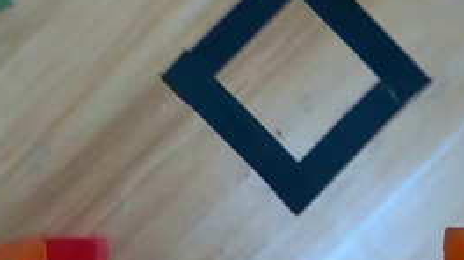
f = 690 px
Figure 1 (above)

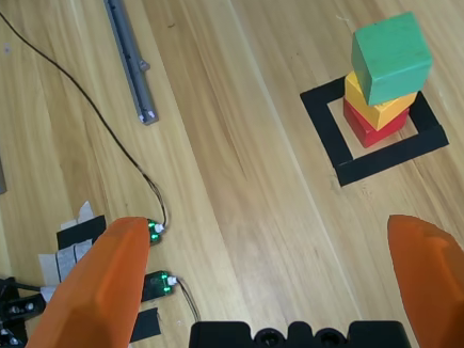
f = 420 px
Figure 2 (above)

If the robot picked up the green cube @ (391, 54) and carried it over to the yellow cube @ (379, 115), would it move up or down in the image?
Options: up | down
down

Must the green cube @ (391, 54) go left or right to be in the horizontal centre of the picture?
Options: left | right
left

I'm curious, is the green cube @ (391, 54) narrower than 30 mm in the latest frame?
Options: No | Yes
No

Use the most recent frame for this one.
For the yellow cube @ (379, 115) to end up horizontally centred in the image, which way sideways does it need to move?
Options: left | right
left

